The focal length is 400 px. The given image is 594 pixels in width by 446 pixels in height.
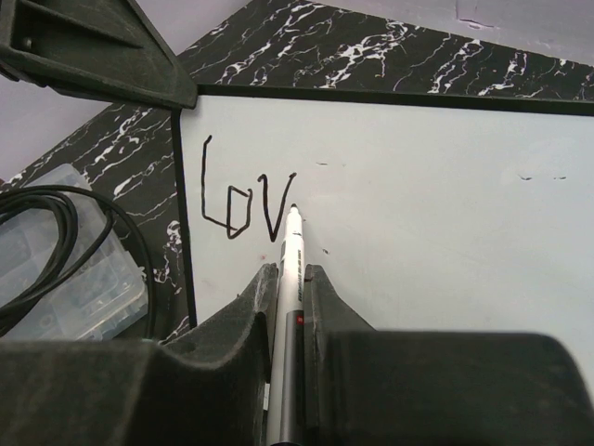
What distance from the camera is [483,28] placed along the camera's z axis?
50.8cm

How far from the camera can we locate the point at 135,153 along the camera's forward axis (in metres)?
0.496

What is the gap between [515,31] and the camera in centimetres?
48.6

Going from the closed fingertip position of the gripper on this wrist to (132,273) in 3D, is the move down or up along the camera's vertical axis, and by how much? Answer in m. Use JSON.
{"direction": "down", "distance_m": 0.023}

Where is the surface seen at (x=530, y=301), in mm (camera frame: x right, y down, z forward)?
(109, 36, 181)

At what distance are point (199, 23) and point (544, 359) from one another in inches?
28.47

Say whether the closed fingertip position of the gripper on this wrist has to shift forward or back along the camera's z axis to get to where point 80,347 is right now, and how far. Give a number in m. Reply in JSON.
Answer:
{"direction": "back", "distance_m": 0.115}

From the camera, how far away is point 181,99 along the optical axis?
20.8 cm

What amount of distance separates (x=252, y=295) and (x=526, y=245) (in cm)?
13.3

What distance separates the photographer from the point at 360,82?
0.499 meters

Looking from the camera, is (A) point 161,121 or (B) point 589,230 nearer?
(B) point 589,230

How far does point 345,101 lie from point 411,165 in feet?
0.142

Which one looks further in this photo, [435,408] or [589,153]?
[589,153]

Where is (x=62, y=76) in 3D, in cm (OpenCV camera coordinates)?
(-10.8, -6.7, 18.8)

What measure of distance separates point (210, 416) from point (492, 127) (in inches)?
6.47

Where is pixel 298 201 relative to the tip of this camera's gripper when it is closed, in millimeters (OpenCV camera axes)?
(3, -31, 65)

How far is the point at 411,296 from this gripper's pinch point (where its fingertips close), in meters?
0.083

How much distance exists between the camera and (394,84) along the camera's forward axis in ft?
1.587

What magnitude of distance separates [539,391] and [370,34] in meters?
0.597

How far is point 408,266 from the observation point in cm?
19.9

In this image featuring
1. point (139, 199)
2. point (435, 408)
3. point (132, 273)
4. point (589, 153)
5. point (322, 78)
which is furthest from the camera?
point (322, 78)

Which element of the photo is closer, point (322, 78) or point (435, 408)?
point (435, 408)

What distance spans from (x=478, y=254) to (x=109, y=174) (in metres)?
0.434

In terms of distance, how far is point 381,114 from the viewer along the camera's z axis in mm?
184

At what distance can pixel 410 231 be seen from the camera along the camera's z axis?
0.637 feet

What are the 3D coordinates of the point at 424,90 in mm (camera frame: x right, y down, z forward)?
(150, -156, 468)

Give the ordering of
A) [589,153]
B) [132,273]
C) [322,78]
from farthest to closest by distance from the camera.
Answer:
[322,78] > [132,273] > [589,153]
